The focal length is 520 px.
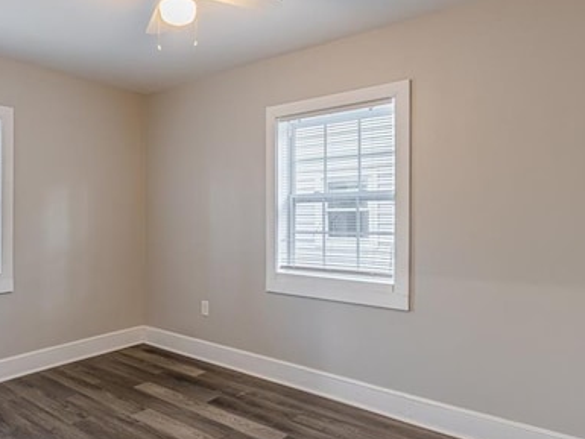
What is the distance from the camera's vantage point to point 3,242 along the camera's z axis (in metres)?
3.69

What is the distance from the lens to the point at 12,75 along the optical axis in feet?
12.3

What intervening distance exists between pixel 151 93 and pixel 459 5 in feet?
9.11

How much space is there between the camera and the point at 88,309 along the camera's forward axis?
4.33 meters

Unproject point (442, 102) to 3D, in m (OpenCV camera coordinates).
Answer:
(0.88, -0.69, 3.21)

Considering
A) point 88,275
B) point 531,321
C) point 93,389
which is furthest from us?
point 88,275

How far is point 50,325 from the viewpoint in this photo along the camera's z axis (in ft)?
13.2

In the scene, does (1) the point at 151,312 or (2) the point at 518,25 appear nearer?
(2) the point at 518,25

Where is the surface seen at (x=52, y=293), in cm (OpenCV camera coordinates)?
(-195, 61, 404)

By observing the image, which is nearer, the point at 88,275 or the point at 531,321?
the point at 531,321

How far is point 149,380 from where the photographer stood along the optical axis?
12.4 feet

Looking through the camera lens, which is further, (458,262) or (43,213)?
(43,213)

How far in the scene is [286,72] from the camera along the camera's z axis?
3826 mm

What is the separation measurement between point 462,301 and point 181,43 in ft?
8.08

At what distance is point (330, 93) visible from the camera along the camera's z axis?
3.62 metres

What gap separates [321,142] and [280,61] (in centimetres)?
69

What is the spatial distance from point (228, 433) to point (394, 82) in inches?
92.6

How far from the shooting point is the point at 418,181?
329 cm

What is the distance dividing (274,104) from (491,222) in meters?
1.73

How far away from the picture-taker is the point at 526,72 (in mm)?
2958

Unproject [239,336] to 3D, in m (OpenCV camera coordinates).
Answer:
(-0.43, 0.93, 4.12)

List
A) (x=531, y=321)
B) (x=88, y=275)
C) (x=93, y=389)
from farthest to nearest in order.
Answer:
(x=88, y=275) → (x=93, y=389) → (x=531, y=321)

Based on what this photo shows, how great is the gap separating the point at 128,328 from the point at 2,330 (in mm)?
1192
